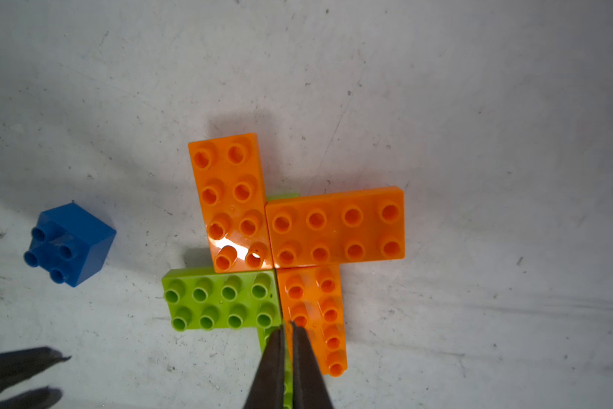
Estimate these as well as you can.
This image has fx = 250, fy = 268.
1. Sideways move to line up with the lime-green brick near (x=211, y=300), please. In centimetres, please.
4.4 cm left
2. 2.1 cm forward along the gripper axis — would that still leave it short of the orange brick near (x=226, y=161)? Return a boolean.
true
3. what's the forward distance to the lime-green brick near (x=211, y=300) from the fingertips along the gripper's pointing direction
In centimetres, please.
about 3.6 cm
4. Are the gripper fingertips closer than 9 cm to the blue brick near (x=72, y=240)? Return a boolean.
false
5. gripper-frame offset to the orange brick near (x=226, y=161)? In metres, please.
0.031 m left, 0.052 m up and 0.048 m forward
